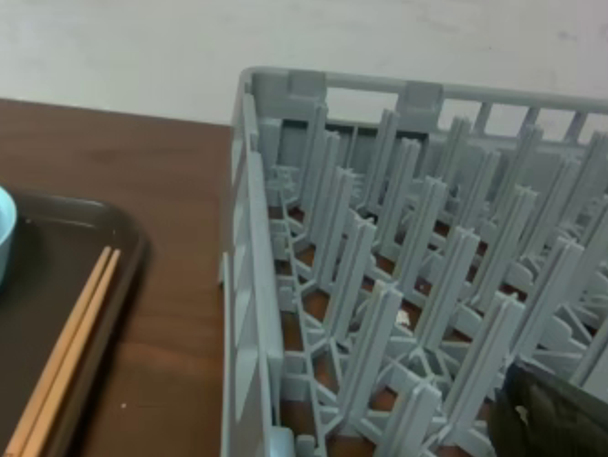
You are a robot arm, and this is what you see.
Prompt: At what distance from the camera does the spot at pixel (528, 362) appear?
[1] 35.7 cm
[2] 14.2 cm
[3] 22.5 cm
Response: 1

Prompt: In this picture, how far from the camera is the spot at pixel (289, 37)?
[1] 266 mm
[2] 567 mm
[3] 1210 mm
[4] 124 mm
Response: 2

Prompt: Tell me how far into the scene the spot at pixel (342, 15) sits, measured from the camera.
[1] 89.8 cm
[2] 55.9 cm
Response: 2

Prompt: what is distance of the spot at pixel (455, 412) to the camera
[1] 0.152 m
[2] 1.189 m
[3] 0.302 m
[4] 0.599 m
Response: 3

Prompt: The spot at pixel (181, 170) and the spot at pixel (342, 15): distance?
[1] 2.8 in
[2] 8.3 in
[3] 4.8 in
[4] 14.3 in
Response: 2

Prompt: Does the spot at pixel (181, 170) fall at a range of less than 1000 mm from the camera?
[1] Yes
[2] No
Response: 1

